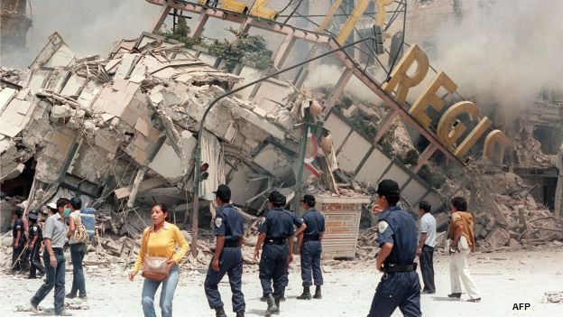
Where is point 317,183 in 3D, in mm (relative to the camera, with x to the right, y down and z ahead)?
(926, 657, 17828)

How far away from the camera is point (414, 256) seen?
586 centimetres

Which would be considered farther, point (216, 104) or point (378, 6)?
point (378, 6)

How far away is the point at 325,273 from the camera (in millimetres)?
15055

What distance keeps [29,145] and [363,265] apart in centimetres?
856

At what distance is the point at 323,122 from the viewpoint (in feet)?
60.0

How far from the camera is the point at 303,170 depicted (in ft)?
60.1

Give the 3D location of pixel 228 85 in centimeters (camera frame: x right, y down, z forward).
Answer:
(-143, -198, 1855)

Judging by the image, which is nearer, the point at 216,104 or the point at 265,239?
the point at 265,239

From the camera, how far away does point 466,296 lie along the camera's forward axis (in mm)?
10633

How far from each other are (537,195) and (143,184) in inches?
608

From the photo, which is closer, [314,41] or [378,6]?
[314,41]

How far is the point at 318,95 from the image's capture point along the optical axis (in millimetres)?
21516

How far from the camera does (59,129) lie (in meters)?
16.5

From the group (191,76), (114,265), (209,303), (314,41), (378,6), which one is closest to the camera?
(209,303)

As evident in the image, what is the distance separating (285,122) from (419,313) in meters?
12.1

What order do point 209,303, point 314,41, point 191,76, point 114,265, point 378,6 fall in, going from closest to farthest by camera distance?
point 209,303
point 114,265
point 191,76
point 314,41
point 378,6

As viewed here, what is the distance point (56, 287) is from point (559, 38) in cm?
2422

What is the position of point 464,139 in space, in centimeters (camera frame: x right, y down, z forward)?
(647, -67, 2428)

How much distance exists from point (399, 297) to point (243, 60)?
1560cm

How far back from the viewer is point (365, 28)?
39.4 m

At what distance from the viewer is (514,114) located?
2753 cm

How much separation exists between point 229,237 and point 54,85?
43.4 feet
